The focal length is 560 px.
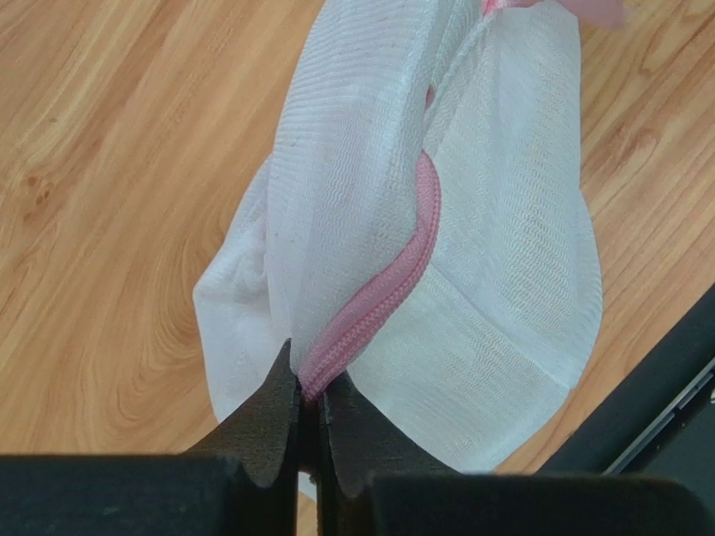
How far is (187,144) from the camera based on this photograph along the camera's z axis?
26.4cm

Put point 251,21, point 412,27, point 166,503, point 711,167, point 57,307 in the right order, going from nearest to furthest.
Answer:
point 166,503 → point 412,27 → point 711,167 → point 251,21 → point 57,307

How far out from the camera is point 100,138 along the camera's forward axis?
0.891 feet

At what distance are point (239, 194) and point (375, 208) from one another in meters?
0.172

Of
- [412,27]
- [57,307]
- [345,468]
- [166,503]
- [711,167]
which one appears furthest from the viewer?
[57,307]

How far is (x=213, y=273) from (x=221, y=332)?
0.086 ft

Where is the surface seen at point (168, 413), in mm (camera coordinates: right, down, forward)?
(-95, 73, 270)

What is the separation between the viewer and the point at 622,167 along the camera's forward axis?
0.235 m

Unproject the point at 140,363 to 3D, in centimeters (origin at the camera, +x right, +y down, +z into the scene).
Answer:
(-11.0, 4.8, 27.2)

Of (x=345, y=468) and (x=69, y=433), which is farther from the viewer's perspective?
(x=69, y=433)

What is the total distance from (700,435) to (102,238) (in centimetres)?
28.4

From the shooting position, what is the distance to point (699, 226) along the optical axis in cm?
23.1

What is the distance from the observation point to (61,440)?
28.1 centimetres

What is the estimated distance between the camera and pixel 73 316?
277mm

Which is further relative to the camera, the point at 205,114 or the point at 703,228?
the point at 205,114

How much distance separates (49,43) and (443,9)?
24.7 centimetres

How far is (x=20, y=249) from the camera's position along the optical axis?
281 mm

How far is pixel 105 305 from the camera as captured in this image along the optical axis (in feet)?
0.898

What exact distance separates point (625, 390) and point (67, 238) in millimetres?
273

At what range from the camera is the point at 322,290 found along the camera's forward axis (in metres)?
0.104

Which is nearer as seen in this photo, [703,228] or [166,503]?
[166,503]

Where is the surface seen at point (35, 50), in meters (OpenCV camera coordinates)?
(-0.167, -0.113, 0.276)

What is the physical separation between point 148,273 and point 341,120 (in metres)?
0.189
